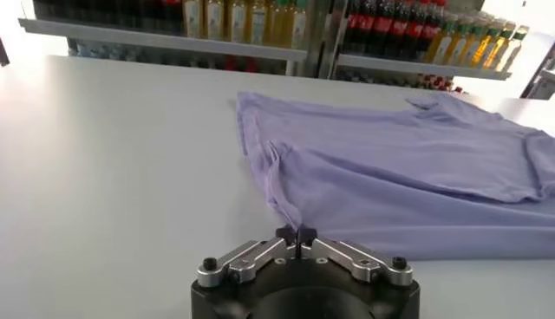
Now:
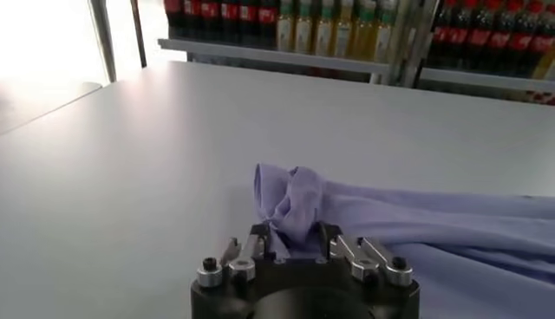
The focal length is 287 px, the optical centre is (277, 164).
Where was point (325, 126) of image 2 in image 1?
[274, 134]
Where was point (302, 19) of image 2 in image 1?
[211, 1]
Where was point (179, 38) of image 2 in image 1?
[54, 19]
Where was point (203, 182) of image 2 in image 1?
[138, 249]
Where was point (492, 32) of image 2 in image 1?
[393, 20]
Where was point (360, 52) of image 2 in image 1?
[277, 38]
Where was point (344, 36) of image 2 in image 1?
[260, 21]
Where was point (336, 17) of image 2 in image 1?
[249, 0]
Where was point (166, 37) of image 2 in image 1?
[31, 17]
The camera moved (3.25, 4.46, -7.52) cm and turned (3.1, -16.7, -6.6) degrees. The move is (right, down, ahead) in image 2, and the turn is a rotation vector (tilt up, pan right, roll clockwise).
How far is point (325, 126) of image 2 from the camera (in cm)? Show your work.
In image 1: (274, 134)
Lens distortion: small
Without the rotation = (274, 134) rotated by (-3.1, 16.7, 6.6) degrees = (362, 154)
Shift in x = 362 − 325 = 37 px
Pixels from centre = 362 − 277 = 85 px
Depth = (focal length × move right − pixels from centre × move ahead) / shift = (287 × 3.25 − 85 × (-7.52)) / 37 = (932.75 − (-639.2)) / 37 = 1571.95 / 37 = 42.5 cm
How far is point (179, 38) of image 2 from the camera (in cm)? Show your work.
In image 1: (54, 19)
Lens distortion: small
Without the rotation = (54, 19) rotated by (-3.1, 16.7, 6.6) degrees = (183, 41)
Shift in x = 183 − 179 = 4 px, too small to triangulate
Depth by eye ≈ 111.4 cm
